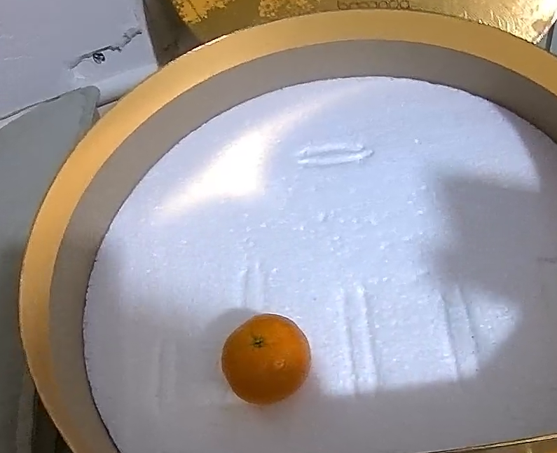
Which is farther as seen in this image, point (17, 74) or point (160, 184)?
point (17, 74)

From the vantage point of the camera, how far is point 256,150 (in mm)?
373

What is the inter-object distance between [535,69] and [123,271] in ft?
0.996

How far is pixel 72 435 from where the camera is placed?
0.691 ft

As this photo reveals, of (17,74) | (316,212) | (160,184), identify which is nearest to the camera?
(316,212)

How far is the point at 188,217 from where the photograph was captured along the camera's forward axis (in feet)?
1.143

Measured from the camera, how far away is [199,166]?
1.235 feet

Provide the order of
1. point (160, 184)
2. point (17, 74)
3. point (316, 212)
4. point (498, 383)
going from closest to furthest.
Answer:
point (498, 383) → point (316, 212) → point (160, 184) → point (17, 74)

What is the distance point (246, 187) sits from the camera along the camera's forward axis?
1.161 ft

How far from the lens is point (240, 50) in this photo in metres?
0.377

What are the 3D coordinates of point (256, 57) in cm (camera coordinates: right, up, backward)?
(-2.0, 12.8, -38.2)

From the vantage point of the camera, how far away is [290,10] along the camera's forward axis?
1.338ft

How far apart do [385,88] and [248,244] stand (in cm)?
16.8

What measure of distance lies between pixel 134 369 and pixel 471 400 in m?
0.188

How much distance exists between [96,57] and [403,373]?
1.511 ft

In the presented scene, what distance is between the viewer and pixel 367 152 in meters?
0.352

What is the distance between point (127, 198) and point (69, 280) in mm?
83

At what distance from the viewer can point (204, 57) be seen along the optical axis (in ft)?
1.224

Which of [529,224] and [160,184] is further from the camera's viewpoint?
[160,184]

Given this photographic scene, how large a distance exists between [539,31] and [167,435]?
15.63 inches

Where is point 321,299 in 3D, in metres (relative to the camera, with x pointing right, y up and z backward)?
(0.024, -0.040, -0.288)

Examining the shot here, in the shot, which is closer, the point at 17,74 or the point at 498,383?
the point at 498,383

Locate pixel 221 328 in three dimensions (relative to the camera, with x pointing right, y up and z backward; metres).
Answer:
(-0.033, -0.057, -0.290)
